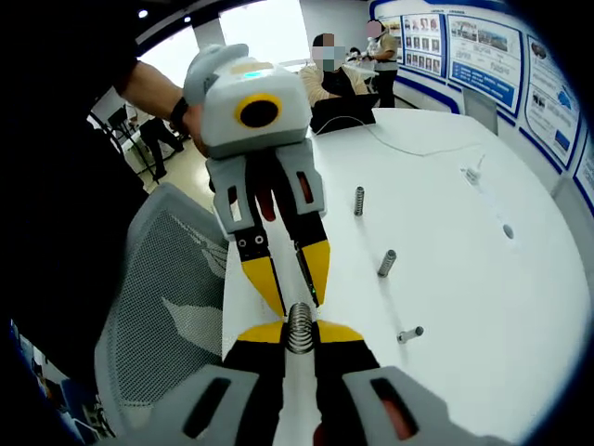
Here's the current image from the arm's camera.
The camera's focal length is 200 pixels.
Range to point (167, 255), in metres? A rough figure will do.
0.26m

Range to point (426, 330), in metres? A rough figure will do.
0.20m

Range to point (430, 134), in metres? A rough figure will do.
0.50m

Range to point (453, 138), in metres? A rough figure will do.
0.48m

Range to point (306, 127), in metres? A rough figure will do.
0.13m

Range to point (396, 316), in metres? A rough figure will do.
0.22m

